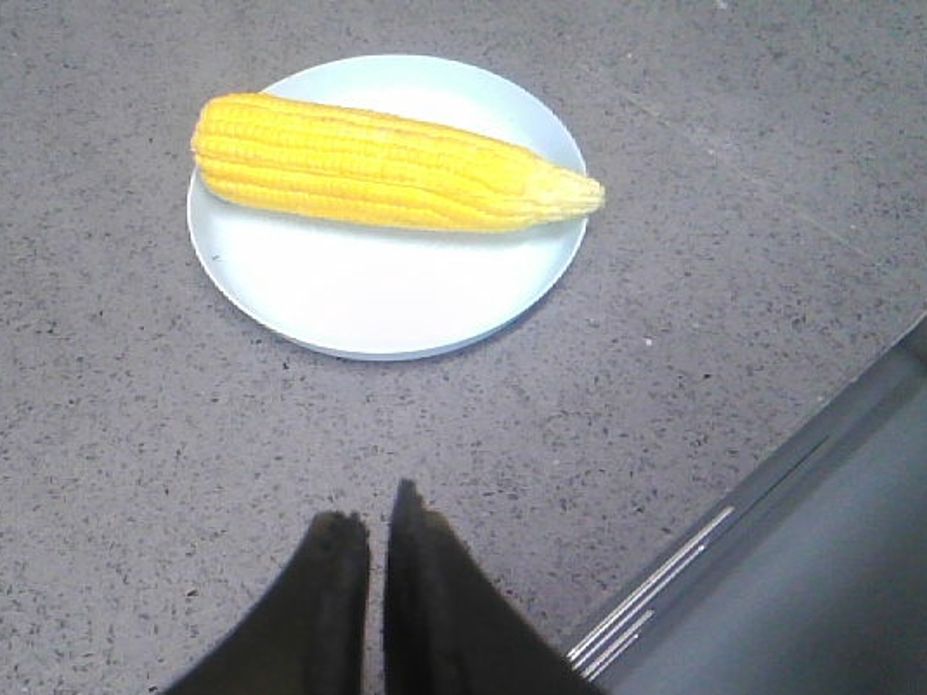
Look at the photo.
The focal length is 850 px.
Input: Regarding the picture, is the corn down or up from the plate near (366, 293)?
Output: up
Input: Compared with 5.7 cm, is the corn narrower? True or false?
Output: true
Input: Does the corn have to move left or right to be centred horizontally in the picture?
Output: right
